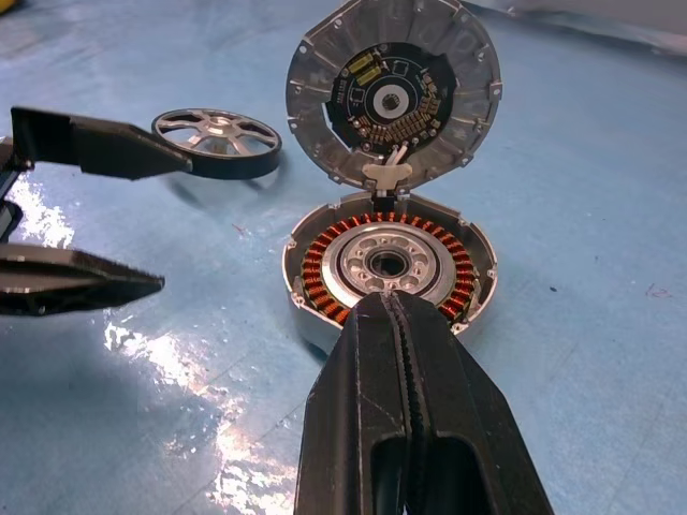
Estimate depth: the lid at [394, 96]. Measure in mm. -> The lid at [394, 96] sits about 192 millimeters away.
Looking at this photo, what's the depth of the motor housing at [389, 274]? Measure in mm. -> About 201 millimeters.
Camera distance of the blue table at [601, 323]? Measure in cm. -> That's 20.3 centimeters.
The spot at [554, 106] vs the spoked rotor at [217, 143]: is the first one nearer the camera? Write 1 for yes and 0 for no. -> 0
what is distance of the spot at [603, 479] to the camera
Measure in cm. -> Estimated at 15.6 centimeters.
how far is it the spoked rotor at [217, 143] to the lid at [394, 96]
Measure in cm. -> Just about 13.4 centimeters.
